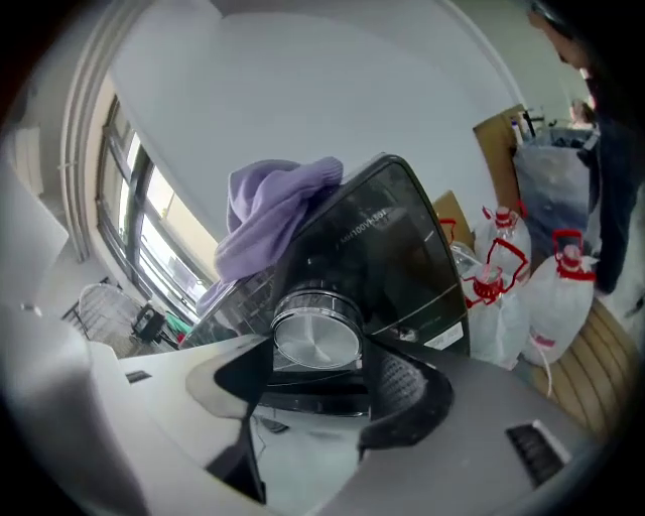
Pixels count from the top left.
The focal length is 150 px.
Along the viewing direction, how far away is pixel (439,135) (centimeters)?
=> The camera is 51.3 cm from pixel (439,135).
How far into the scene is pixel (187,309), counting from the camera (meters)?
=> The depth is 1.931 m.
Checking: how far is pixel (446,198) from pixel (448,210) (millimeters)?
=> I get 50 mm.
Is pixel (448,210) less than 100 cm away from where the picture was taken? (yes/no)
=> yes
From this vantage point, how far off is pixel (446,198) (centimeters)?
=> 49.3 cm or so.
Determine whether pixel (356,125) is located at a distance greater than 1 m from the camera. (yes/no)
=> no
